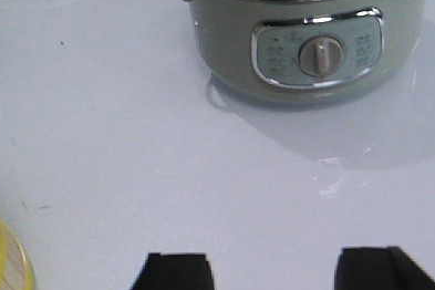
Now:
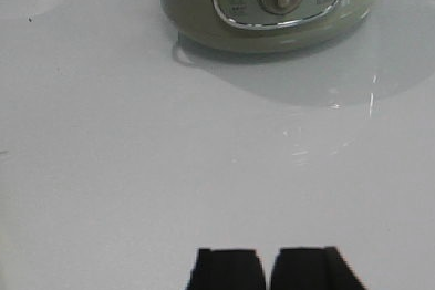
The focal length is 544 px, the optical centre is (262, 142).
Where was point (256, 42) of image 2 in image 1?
[292, 98]
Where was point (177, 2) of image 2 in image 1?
[214, 52]
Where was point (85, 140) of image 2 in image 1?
[124, 196]
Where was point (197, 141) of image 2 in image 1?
[233, 206]
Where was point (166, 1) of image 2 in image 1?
[202, 46]
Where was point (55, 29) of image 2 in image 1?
[88, 55]
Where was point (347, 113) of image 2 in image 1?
[382, 182]
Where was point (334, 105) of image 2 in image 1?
[369, 172]
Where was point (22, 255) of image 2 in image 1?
out of view
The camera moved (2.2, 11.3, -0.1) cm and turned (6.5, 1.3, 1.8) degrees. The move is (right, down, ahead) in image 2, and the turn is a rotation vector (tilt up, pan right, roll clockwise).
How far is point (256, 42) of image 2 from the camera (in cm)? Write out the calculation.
Same point in image 1: (292, 98)
Lens distortion: small
With the camera's turn undone = (292, 98) rotated by (-6.5, -1.3, -1.8) degrees = (279, 159)
Shift in y = 159 - 42 = 117 px
Pixels from centre = 159 - 142 = 17 px
Depth = (focal length * move down - pixels from centre * move ahead) / shift = (544 * 11.3 - 17 * (-0.1)) / 117 = (6147.2 - (-1.7)) / 117 = 6148.9 / 117 = 52.6 cm
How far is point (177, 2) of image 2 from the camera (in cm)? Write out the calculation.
Same point in image 1: (214, 52)
Lens distortion: small
With the camera's turn undone = (214, 52) rotated by (-6.5, -1.3, -1.8) degrees = (200, 116)
Shift in y = 116 - 2 = 114 px
Pixels from centre = 116 - 142 = -26 px
Depth = (focal length * move down - pixels from centre * move ahead) / shift = (544 * 11.3 - (-26) * (-0.1)) / 114 = (6147.2 - 2.6) / 114 = 6144.6 / 114 = 53.9 cm
